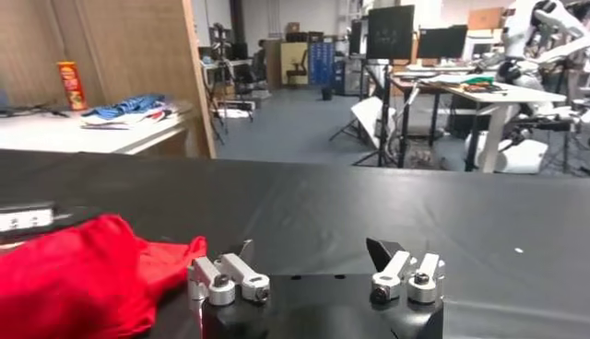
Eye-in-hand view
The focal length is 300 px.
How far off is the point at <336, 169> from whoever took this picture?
63.0 centimeters

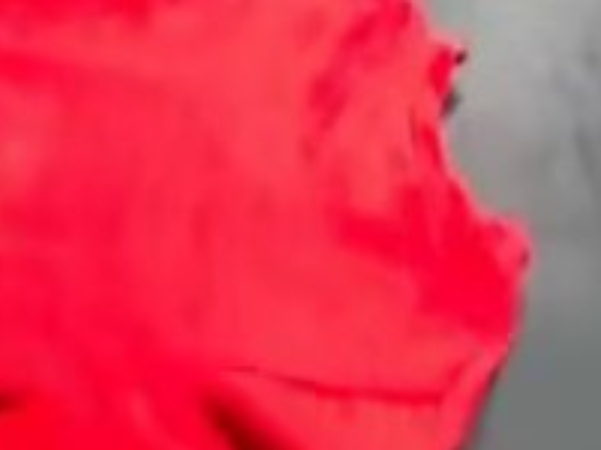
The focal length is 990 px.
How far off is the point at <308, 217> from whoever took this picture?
42.2 centimeters

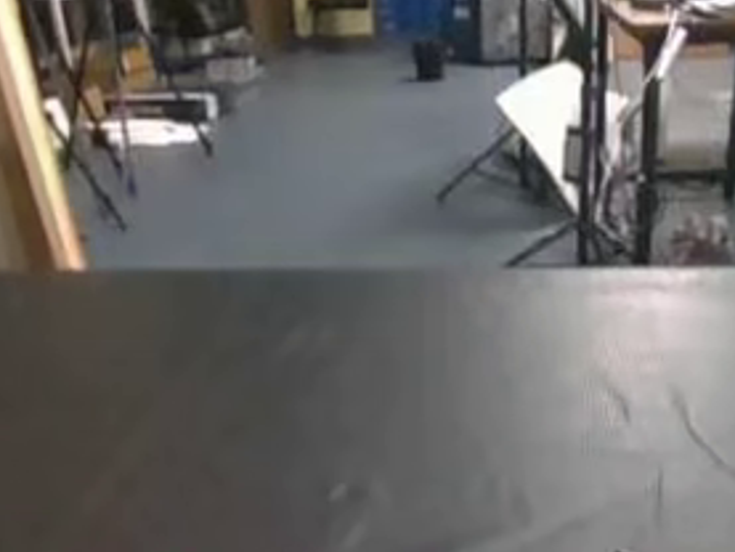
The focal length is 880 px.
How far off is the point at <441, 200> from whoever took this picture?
346.6 centimeters

